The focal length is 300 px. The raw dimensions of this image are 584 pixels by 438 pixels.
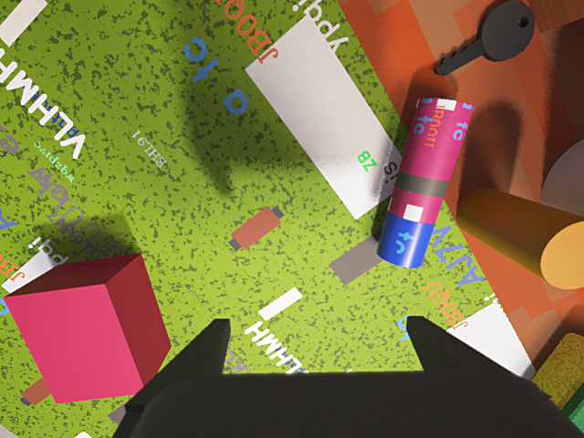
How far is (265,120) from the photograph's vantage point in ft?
0.434

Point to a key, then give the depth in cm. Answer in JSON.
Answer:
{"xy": [495, 36], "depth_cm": 11.9}

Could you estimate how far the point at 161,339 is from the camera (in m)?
0.159

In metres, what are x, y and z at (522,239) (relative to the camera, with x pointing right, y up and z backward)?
(0.081, -0.007, -0.104)

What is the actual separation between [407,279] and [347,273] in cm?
3.2

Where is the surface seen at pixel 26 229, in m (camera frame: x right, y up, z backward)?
(-0.132, -0.005, -0.148)

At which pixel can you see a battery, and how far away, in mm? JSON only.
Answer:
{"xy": [422, 180], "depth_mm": 120}

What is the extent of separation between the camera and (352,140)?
0.135 metres

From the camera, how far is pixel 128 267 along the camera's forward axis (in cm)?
13.9

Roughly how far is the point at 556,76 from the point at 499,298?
109 millimetres

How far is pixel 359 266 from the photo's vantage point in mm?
154

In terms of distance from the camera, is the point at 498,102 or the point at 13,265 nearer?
the point at 498,102

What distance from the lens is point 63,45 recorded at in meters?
0.123

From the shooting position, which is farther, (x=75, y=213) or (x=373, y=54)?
(x=75, y=213)

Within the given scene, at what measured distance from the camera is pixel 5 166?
13.8 cm

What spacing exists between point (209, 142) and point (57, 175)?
0.074m

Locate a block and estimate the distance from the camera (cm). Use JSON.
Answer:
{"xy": [92, 328], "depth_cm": 12.8}

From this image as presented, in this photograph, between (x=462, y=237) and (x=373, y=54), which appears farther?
(x=462, y=237)

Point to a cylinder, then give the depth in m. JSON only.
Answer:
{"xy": [527, 234], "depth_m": 0.102}

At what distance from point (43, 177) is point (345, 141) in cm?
14.3

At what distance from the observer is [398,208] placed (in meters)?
0.128
